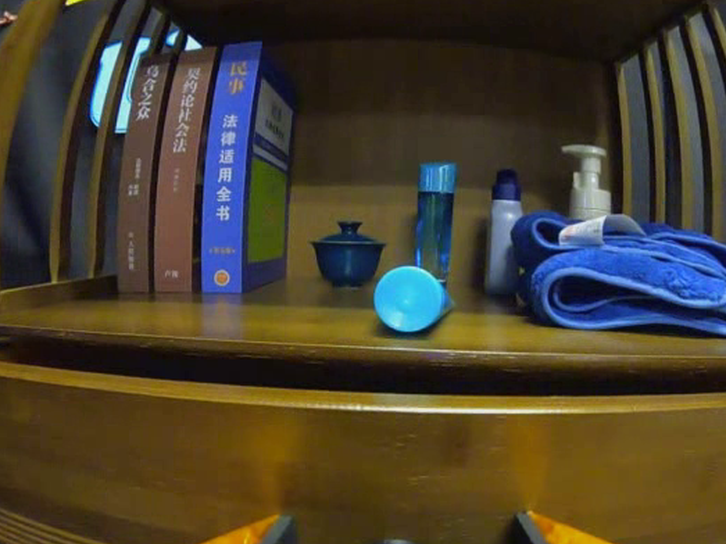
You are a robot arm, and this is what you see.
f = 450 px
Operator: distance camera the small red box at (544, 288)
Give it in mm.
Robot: I'd need a view that shows the small red box, and this one doesn't.
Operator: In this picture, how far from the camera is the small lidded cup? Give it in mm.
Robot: 417 millimeters
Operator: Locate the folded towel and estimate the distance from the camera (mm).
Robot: (639, 278), 224 millimeters
